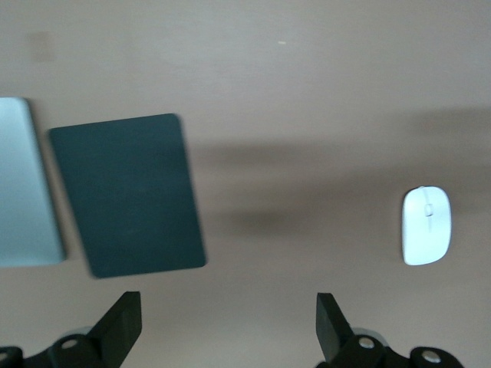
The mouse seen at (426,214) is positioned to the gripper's right.
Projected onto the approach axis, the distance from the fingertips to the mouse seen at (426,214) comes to 8.4 inches.
